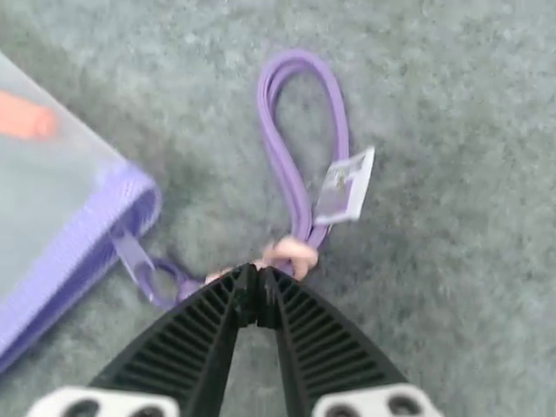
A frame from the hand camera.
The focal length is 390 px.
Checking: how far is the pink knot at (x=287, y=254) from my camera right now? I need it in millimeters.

149 millimeters

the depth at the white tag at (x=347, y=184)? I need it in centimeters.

15.4 centimeters

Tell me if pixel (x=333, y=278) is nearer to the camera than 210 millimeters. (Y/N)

Y

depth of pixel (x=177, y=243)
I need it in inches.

6.1 inches

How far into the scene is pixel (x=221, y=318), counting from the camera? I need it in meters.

0.104 meters

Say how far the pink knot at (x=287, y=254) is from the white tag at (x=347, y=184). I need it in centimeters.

3.6 centimeters

